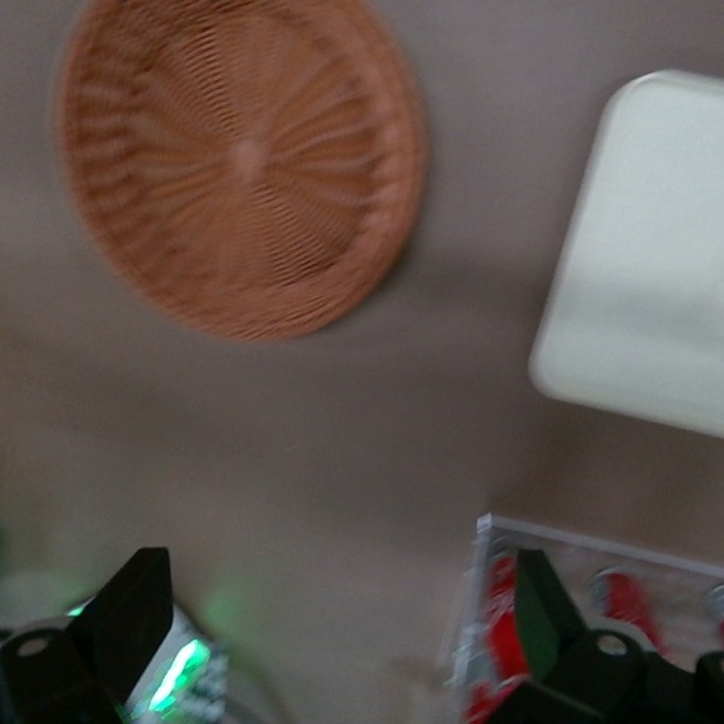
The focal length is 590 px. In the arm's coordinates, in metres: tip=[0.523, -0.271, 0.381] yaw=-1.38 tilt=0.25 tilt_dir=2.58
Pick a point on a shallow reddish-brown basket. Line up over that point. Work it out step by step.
Shallow reddish-brown basket: pixel (242, 136)
Where the gripper would land: (447, 286)
Error right in the picture ≈ -0.172 m
Error up in the picture ≈ 0.125 m
Picture right, in the arm's axes = (cos(yaw), sin(yaw)) = (cos(-1.38), sin(-1.38)) = (0.190, -0.982)
Picture up, in the arm's axes = (-sin(yaw), cos(yaw)) = (0.982, 0.190)
Move = error right × picture right + error up × picture up = -0.172 × (0.190, -0.982) + 0.125 × (0.982, 0.190) = (0.090, 0.193) m
Target = tip + move = (0.523, -0.271) + (0.090, 0.193) = (0.613, -0.078) m
Distance to move = √(0.090² + 0.193²) = 0.213 m
Lined up already (within 0.02 m)? 0.213 ≥ 0.02, so no
